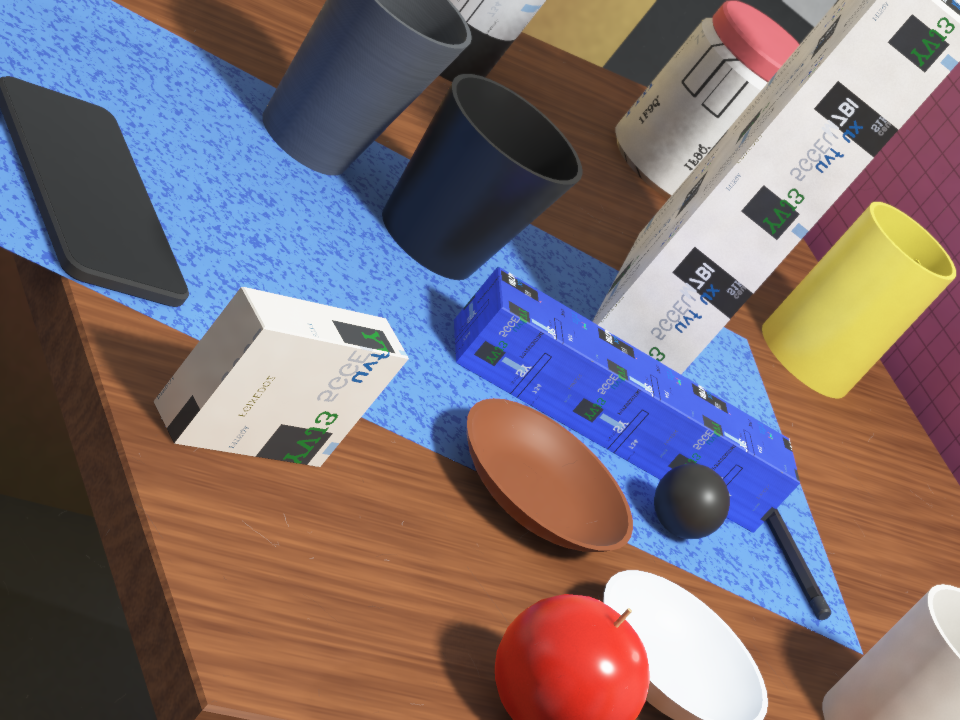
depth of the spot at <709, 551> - 1.34 m.
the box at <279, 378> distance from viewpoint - 1.10 m.
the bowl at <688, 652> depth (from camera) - 1.23 m.
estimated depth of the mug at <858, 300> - 1.57 m.
